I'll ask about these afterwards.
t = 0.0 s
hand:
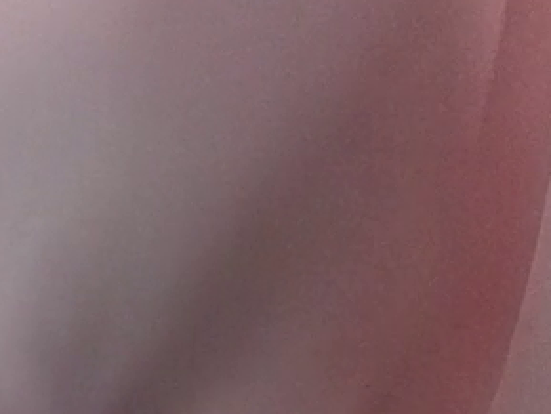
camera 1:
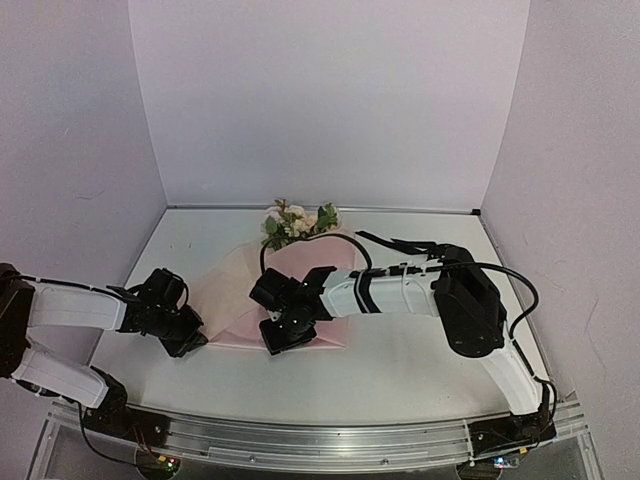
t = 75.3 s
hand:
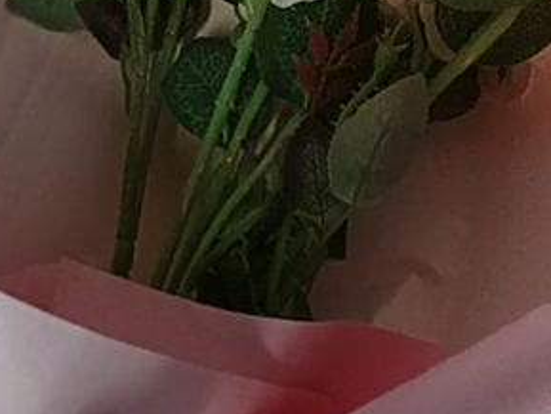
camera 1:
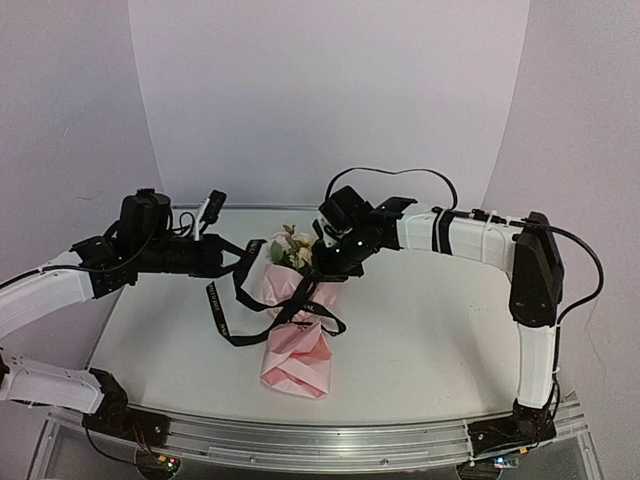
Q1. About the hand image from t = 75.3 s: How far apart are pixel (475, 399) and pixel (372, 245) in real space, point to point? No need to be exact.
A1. 11 cm.

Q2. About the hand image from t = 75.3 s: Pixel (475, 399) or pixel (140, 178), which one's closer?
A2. Pixel (475, 399).

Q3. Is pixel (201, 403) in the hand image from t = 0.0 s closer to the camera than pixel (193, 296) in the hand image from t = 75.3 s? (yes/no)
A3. Yes.

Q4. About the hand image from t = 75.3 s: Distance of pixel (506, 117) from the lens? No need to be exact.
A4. 20 cm.

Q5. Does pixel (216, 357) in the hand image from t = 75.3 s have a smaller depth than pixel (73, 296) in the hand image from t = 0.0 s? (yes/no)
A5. No.

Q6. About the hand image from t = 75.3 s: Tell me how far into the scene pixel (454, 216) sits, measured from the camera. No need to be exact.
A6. 20 cm.

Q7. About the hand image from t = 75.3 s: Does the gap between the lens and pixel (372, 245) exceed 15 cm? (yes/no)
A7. Yes.

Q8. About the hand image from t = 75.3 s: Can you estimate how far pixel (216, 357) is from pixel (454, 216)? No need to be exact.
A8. 10 cm.

